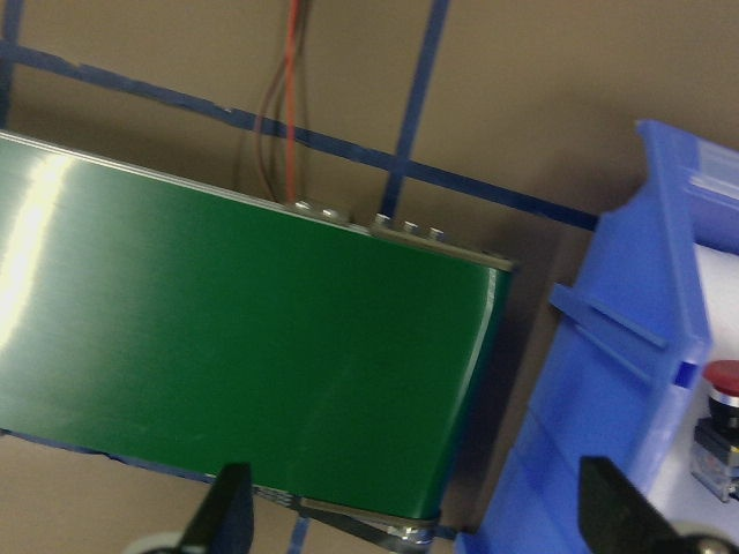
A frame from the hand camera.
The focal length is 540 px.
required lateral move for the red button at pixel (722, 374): Right
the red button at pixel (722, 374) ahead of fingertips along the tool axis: 154 millimetres
